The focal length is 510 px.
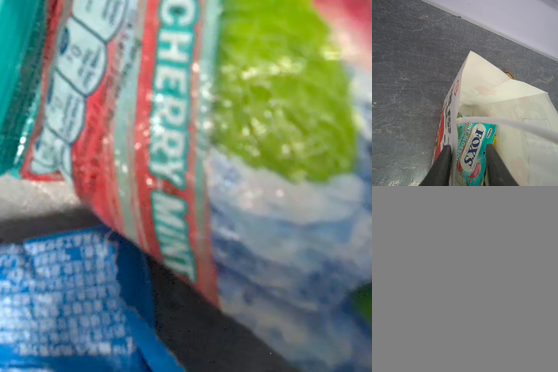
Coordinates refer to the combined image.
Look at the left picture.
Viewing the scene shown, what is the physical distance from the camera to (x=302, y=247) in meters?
0.066

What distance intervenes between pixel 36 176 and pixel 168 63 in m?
0.041

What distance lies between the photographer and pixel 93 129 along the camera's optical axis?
7.5 centimetres

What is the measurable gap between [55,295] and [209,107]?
5.8 cm

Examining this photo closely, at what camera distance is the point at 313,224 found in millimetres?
64

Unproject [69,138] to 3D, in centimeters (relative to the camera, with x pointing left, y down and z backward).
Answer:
(1.9, -0.7, -7.9)

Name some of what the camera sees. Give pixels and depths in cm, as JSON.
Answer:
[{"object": "blue bar wrapper", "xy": [4, 329], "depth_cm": 11.0}]

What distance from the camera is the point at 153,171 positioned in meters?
0.072

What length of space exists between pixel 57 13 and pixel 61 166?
0.078ft

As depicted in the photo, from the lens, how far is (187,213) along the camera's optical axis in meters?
0.072

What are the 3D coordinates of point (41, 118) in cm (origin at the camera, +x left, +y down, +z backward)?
(2.5, -1.1, -8.5)

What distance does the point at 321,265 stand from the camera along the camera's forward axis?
6.6 centimetres

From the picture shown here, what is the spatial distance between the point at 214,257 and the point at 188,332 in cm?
4.7

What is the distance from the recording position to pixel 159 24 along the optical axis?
0.065 meters

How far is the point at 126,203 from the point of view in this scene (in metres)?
0.078
